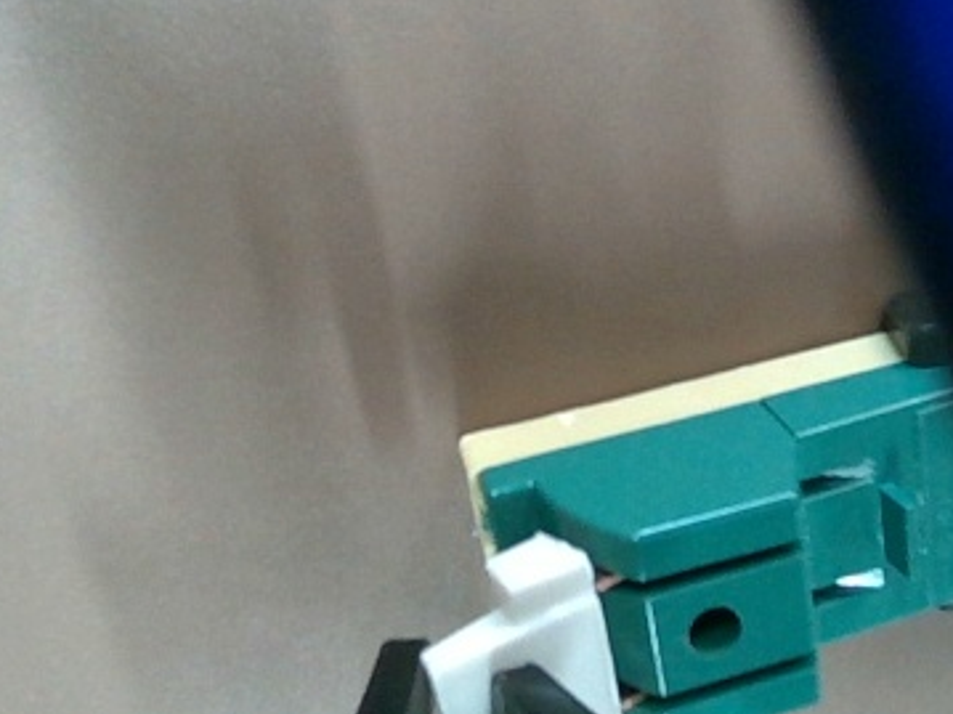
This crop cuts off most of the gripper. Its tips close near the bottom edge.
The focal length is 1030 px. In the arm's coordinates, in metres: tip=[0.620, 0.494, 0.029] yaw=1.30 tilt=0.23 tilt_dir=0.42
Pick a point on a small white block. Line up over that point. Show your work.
Small white block: at (548, 619)
Going straight down, the gripper lands at: (472, 707)
Offset right in the picture ≈ 0.011 m
Offset up in the picture ≈ 0.020 m
Picture right, in the arm's axes = (cos(yaw), sin(yaw)) = (cos(1.30), sin(1.30)) = (0.267, 0.964)
Picture up, in the arm's axes = (-sin(yaw), cos(yaw)) = (-0.964, 0.267)
Move = offset right × picture right + offset up × picture up = 0.011 × (0.267, 0.964) + 0.020 × (-0.964, 0.267) = (-0.016, 0.016) m
New position = tip + move = (0.620, 0.494) + (-0.016, 0.016) = (0.604, 0.510) m
Length of the move = √((-0.016)² + 0.016²) = 0.023 m
Lined up already (within 0.02 m)? 0.023 ≥ 0.02, so no
